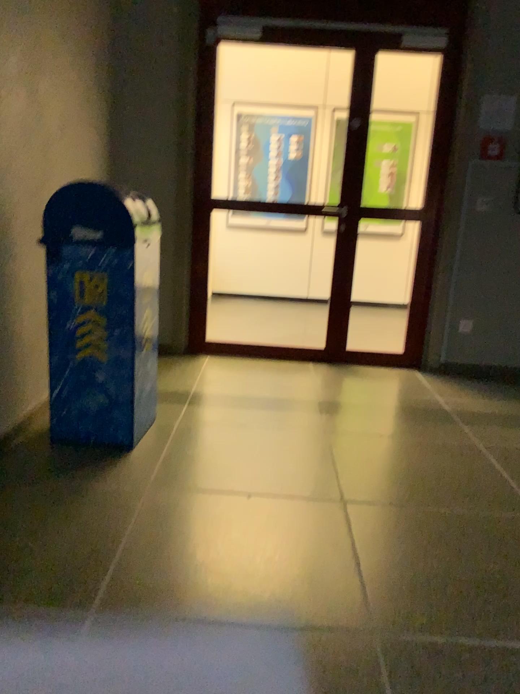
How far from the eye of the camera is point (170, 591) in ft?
5.21

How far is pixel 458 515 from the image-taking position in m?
2.10

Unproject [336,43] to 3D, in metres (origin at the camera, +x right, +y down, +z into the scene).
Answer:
(0.49, -1.88, 3.64)

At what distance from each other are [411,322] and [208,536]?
263 cm

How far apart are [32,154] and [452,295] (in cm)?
277

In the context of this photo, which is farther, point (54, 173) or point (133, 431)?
point (54, 173)

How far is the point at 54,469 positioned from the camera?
2.28 m

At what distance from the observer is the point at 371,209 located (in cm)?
397

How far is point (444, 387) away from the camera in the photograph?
3.75 meters

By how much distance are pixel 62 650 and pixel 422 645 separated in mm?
877

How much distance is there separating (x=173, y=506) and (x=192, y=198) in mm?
2407

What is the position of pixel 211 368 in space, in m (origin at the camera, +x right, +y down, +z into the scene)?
(-0.32, 0.20, 3.83)

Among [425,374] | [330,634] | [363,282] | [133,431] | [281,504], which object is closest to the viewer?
[330,634]

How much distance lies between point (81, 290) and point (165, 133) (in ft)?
6.17

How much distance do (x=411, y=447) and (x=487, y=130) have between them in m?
2.21

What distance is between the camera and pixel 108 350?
2.36 meters

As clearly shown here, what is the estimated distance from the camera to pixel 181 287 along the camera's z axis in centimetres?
407

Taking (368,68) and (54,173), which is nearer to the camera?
(54,173)

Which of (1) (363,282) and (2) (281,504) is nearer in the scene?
(2) (281,504)

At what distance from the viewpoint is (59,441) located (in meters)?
2.47

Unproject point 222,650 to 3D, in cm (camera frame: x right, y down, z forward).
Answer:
(-9, 75, 138)

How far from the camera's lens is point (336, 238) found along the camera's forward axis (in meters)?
3.96

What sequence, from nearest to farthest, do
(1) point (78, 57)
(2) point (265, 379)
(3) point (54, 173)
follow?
(3) point (54, 173), (1) point (78, 57), (2) point (265, 379)
